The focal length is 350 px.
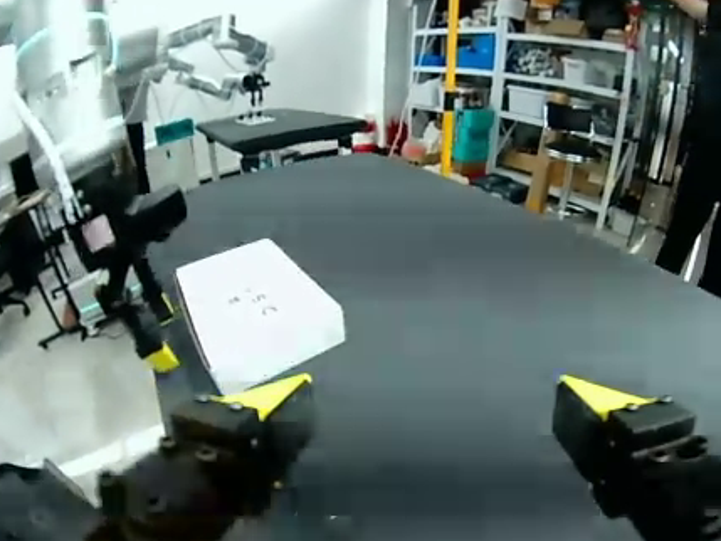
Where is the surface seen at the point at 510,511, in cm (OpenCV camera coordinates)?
(9.7, 17.9, 19.6)

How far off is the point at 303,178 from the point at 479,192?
43.3cm

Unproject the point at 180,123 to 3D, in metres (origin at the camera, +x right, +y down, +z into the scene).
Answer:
(-1.539, -1.145, 2.452)

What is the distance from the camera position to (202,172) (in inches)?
118.46

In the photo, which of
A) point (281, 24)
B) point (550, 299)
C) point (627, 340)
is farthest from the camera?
point (281, 24)

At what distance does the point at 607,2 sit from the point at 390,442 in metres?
3.034

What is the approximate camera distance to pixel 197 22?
1152mm

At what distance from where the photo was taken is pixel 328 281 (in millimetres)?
468

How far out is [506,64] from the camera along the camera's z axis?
7.927 feet

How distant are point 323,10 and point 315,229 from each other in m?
3.324

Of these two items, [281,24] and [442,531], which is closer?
[442,531]

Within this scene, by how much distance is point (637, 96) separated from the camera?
1.769 m

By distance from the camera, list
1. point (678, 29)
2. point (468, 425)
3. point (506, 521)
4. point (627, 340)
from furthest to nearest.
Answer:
point (678, 29)
point (627, 340)
point (468, 425)
point (506, 521)

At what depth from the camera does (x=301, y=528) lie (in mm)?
202

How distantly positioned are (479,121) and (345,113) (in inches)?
60.83

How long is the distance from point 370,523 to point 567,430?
186 millimetres

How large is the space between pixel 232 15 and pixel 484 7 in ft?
8.307

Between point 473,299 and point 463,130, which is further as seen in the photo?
point 463,130

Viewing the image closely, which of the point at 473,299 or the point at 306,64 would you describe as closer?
the point at 473,299

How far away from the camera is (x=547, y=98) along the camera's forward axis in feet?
7.219

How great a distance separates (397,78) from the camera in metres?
3.391

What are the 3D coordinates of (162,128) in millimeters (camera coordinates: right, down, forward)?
(-1680, -1089, 2384)

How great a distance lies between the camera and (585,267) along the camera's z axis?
0.459 metres
